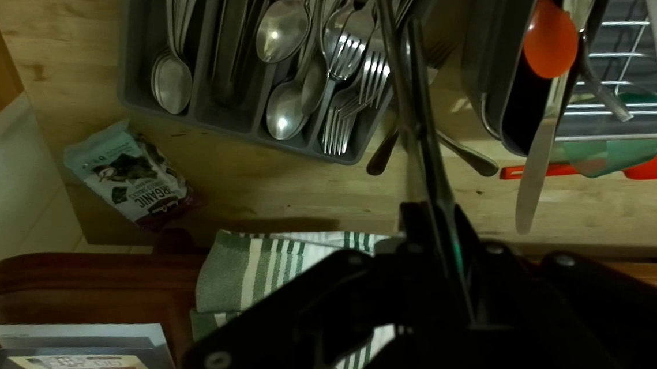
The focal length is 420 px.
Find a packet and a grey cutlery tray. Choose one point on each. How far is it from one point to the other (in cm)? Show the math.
Packet: pixel (118, 163), depth ≈ 47.0 cm
Grey cutlery tray: pixel (233, 119), depth ≈ 46.0 cm
Gap across the image ≈ 13.9 cm
Depth gap = 47.0 − 46.0 = 1.0 cm
Distance = √(gap across the image² + depth gap²) = √(13.9² + 1.0²) = 13.9 cm
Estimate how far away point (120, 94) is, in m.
0.41
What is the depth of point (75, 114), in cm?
47.0
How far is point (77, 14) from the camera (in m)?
0.40
